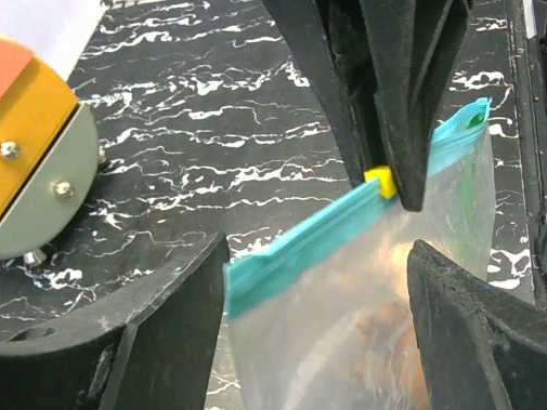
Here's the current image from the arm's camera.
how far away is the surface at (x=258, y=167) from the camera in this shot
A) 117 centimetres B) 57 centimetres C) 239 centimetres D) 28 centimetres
B)
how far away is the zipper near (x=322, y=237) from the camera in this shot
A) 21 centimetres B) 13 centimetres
B)
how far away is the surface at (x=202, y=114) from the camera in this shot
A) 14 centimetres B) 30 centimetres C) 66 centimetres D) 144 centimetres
C)
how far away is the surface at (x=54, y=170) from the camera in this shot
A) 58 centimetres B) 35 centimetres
A)
